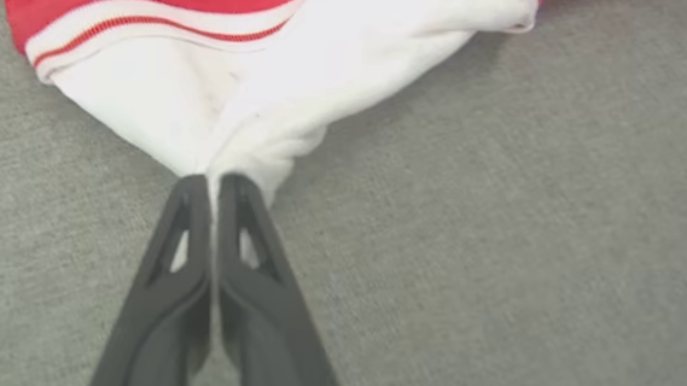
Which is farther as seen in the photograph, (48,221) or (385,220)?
(385,220)

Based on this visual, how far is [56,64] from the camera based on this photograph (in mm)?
165

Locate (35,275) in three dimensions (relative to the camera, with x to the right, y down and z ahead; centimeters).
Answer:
(-8.4, 2.3, 15.4)

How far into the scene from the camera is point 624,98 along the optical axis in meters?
0.22

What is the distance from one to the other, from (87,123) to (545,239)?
145 mm

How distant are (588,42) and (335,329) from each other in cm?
14.2

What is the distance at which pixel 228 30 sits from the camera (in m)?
0.19

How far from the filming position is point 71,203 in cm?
16.3

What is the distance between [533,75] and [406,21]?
0.207 feet

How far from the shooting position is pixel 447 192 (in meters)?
0.19

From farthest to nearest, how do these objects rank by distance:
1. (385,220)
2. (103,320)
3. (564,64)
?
(564,64), (385,220), (103,320)

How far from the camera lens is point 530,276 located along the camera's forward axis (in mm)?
188

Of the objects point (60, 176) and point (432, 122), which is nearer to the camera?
point (60, 176)

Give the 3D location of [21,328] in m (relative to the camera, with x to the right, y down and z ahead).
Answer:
(-0.085, 0.037, 0.149)

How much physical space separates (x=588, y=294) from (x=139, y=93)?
144 mm

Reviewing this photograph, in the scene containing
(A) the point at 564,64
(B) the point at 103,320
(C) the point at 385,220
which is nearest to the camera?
(B) the point at 103,320

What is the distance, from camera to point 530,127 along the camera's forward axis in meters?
0.21

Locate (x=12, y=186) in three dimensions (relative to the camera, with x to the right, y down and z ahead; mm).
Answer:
(-96, -1, 161)

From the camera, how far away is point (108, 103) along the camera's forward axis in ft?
0.53

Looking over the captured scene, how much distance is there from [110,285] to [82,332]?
0.01 m

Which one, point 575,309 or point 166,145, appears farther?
point 575,309

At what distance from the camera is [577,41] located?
226 millimetres

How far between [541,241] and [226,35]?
11.8 cm
